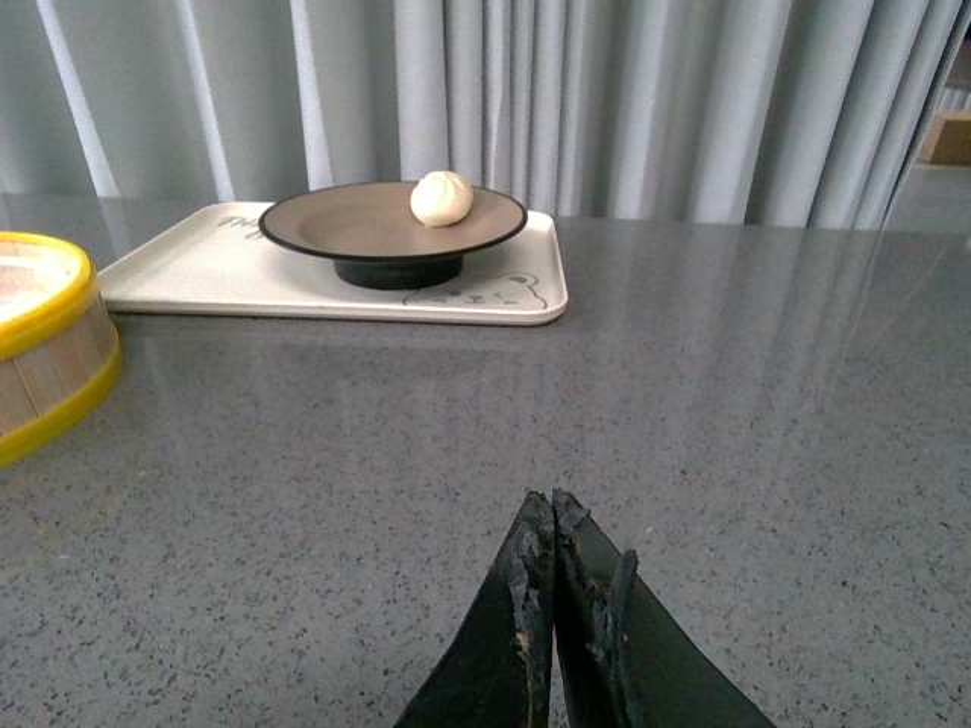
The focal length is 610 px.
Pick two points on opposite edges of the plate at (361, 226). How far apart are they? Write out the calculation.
Real span ≈ 19.3 cm
Edges: (266, 235), (513, 235)
Span in pixels = 513 - 266 = 247 px
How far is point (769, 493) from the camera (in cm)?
29.3
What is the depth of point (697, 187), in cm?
71.1
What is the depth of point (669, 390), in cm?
37.8
